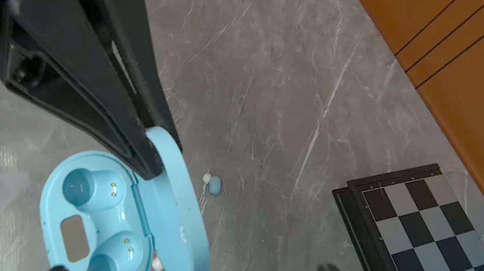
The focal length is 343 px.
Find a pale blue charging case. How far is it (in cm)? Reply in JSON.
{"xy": [116, 230], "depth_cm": 14.0}
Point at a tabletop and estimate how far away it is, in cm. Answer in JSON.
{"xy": [271, 30], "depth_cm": 61.7}
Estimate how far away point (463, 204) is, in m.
0.512
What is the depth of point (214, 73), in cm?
53.8
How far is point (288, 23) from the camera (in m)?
0.638
